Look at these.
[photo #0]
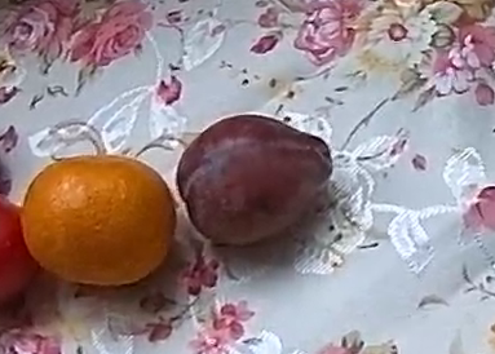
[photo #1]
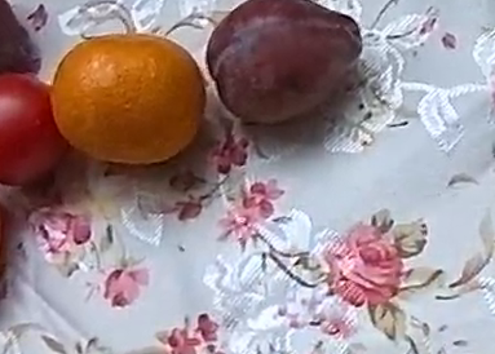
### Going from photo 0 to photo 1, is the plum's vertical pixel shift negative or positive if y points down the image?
negative

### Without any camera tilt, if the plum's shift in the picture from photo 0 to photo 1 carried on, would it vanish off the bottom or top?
top

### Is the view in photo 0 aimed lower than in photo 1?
no

